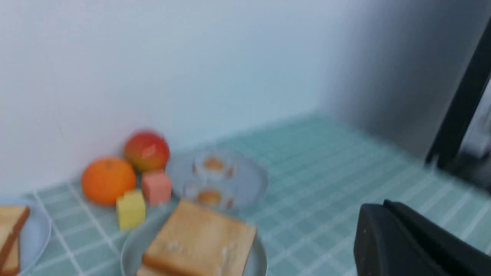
From the camera's viewpoint, the farther of the plate at pixel column 140, row 238 and the pink cube at pixel column 155, row 180 is the pink cube.
The real width of the pink cube at pixel column 155, row 180 is roughly 46 mm.
